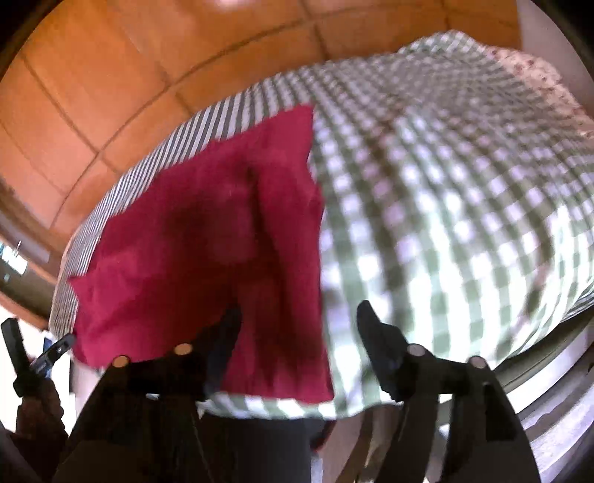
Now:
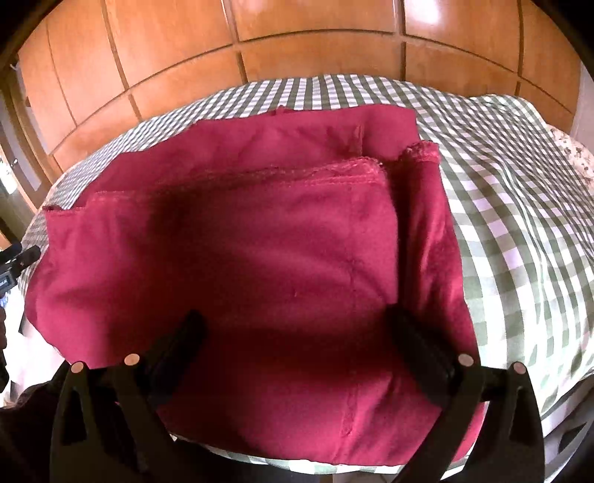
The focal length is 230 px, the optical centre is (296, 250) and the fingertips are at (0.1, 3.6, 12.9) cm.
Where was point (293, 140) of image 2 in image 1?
[212, 176]
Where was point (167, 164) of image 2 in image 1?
[146, 214]
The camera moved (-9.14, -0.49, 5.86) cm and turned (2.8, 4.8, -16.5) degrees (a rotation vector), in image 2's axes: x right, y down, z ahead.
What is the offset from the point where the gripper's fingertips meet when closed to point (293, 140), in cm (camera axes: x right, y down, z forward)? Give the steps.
Match in image 1: (212, 176)
Lens distortion: too large to triangulate
Depth by eye ~ 19.0 cm
Right of the camera ~ -0.3 cm
Down from the camera ~ -9.9 cm
From the fingertips = (right, down, depth) - fingertips = (-0.3, -9.9, 19.0) - (0.1, 3.6, 12.9) = (-0.4, -13.5, 6.1) cm
If I closed now, would that point be between the fingertips? no
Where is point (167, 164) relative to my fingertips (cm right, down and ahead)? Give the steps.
Match in image 1: (146, 214)
Lens distortion: too large to triangulate
Depth by eye ~ 19.7 cm
Right of the camera ~ -13.2 cm
Down from the camera ~ -8.8 cm
From the fingertips = (right, down, depth) - fingertips = (-13.2, -8.8, 19.7) - (0.1, 3.6, 12.9) = (-13.3, -12.4, 6.8) cm
If I closed now, would that point be between the fingertips? no
